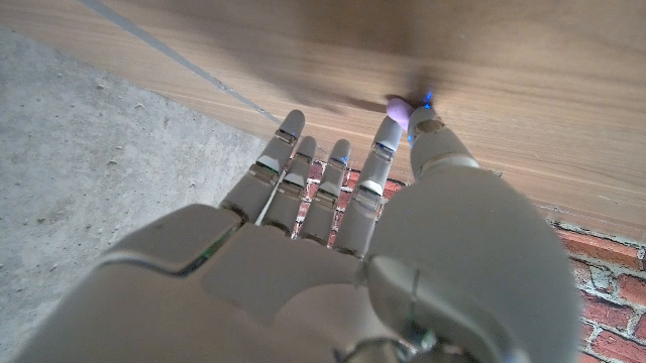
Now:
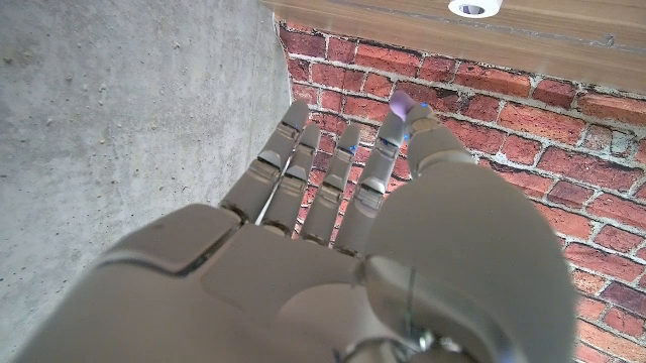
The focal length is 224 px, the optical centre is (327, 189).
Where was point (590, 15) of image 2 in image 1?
[533, 197]
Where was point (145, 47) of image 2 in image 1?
[165, 190]
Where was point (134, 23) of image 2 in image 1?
[161, 174]
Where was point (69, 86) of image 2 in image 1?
[86, 232]
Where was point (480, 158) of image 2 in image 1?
hidden
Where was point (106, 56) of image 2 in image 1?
[128, 203]
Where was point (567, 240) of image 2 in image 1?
out of view
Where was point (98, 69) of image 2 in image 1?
[117, 213]
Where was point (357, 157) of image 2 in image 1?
hidden
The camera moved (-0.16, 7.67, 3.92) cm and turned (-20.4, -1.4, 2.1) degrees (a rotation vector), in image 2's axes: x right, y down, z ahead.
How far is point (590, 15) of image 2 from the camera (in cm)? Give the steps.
In image 1: (533, 197)
Lens distortion: small, but non-square pixels can throw off triangulation
Estimated depth ≈ 26.8 cm
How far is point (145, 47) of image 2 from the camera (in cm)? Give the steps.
In image 1: (165, 190)
Lens distortion: small, but non-square pixels can throw off triangulation
Estimated depth ≈ 36.1 cm
